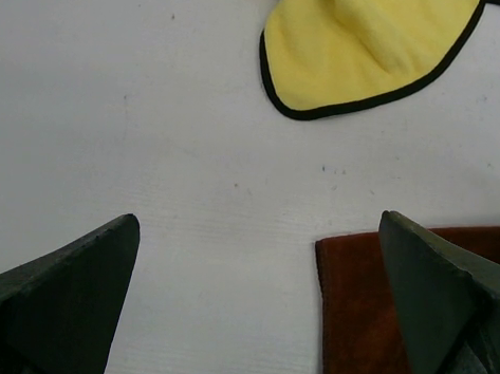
(1) Tell me whether the brown cloth at <366, 368> needs to go down or up in the image to reach the yellow towel at <375, 15>.
Solution: up
(2) Assuming the brown cloth at <366, 368> does not move, does the gripper need to slide leftward to line up with it? Return a boolean.
Solution: false
(3) Tell me: right or left, which way does the yellow towel at <375, 15> have to move to be centred across the width of the photo?
Solution: left
(4) Would advancing the gripper 19 cm along its pointing direction leave the fingertips short of the point level with the yellow towel at <375, 15>? Return a boolean.
Solution: true
